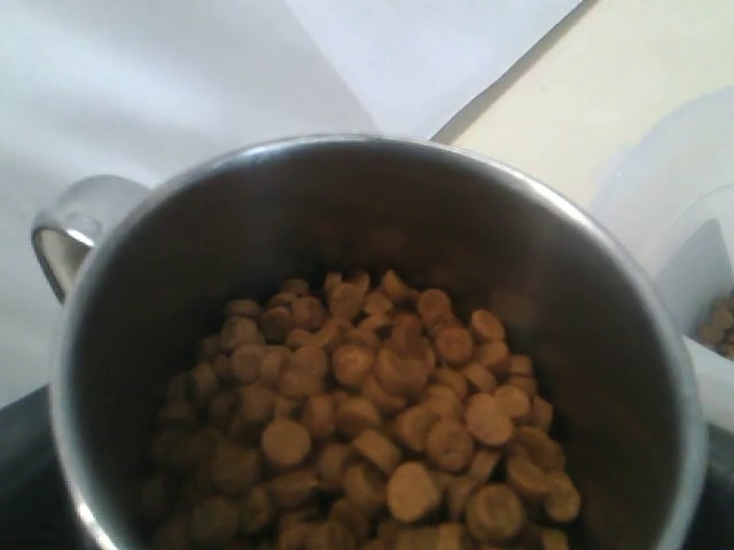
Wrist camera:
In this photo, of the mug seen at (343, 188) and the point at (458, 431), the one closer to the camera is the point at (458, 431).
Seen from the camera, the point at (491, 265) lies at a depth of 10.4 centimetres.
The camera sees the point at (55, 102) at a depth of 36.1 centimetres.
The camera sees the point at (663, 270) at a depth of 16.4 centimetres.
